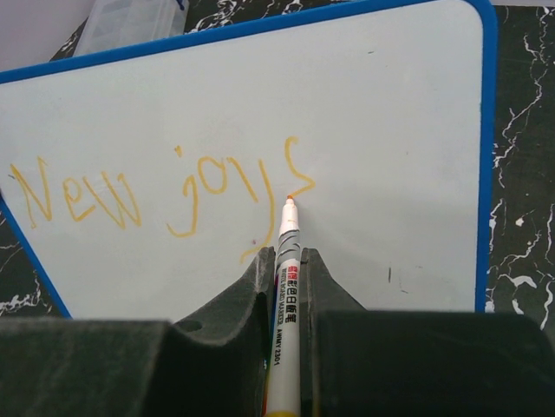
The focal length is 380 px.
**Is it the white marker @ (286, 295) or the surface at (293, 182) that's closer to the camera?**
white marker @ (286, 295)

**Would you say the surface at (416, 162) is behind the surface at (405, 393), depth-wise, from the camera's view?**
yes

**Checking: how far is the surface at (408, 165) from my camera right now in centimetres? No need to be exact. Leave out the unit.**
18

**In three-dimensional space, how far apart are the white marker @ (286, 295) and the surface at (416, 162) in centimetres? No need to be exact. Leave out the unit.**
11

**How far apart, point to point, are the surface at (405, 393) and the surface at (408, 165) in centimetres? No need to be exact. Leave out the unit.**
17

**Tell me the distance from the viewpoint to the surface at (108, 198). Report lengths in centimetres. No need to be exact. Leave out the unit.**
24

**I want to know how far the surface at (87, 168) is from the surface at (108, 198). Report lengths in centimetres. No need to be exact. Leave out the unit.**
2

